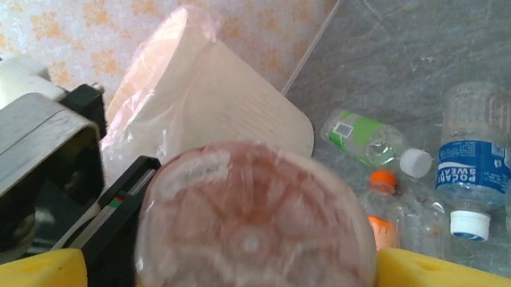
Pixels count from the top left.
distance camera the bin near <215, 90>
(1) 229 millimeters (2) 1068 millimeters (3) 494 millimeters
(3)
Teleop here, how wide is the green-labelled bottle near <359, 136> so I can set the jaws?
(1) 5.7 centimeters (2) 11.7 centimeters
(1)
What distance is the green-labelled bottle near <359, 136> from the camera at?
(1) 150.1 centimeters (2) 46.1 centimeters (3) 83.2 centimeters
(2)
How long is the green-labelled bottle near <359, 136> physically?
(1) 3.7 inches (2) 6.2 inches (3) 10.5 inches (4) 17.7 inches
(2)
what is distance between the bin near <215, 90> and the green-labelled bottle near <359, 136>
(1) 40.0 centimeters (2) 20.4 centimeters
(2)
